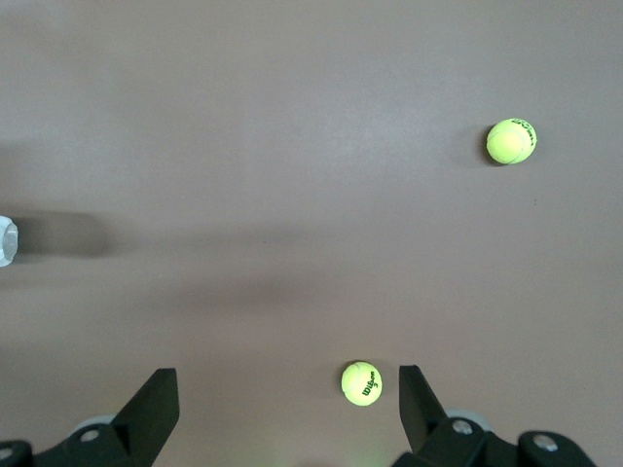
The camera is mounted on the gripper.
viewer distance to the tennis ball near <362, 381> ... 61 cm.
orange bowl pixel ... Not in this picture.
